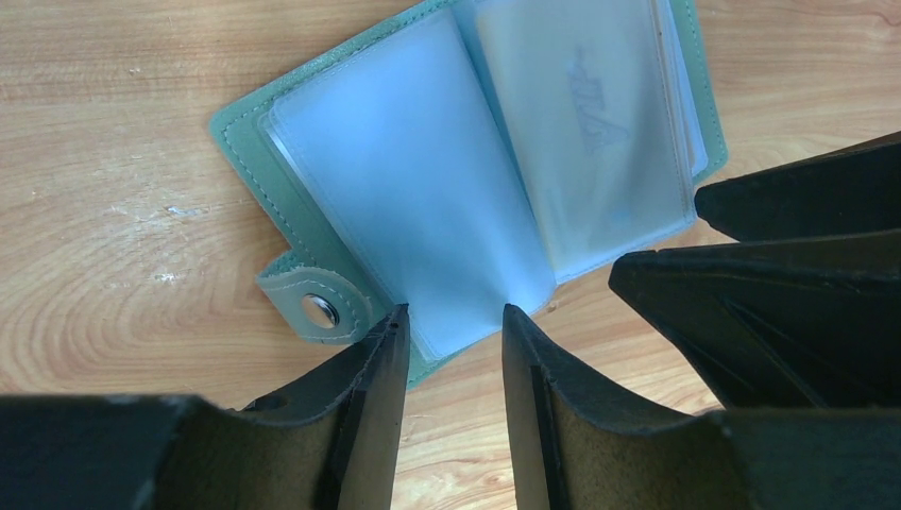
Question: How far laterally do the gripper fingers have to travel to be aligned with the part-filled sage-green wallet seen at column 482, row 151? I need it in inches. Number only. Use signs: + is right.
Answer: 0.3

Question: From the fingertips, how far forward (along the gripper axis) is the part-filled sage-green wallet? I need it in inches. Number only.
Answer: 1.4

